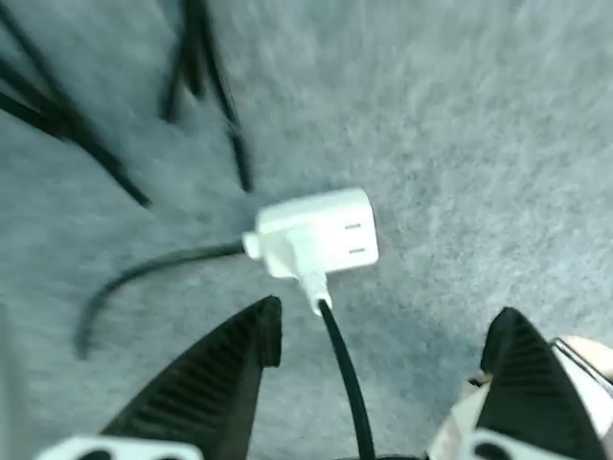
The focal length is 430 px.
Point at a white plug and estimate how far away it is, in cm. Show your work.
Pixel: (309, 237)
Edges: (276, 277), (362, 190)
Span in pixels = sqrt((362 - 276)**2 + (277 - 190)**2) = 122 px
Actual span ~ 5.5 cm
Depth = focal length * actual span / span in pixels = 430 * 5.5 / 122 = 19.4 cm
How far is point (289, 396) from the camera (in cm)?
25.2
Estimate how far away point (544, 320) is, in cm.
23.3
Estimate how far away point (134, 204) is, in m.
0.189
